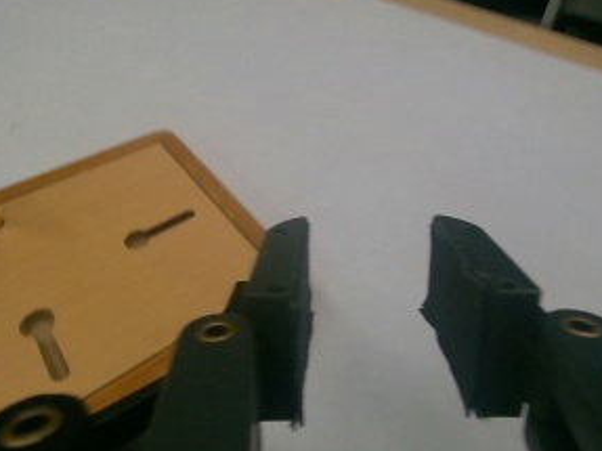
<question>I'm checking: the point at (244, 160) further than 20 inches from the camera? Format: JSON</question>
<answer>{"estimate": false}</answer>
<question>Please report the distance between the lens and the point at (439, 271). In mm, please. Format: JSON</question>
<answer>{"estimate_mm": 91}</answer>
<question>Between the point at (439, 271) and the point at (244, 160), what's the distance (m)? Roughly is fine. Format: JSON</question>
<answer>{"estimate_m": 0.18}</answer>
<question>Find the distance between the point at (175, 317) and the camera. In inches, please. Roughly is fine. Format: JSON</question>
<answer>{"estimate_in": 7}</answer>
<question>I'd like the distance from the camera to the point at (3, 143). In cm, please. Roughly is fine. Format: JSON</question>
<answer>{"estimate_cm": 26}</answer>
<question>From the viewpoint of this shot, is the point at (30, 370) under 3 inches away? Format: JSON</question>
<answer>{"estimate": false}</answer>
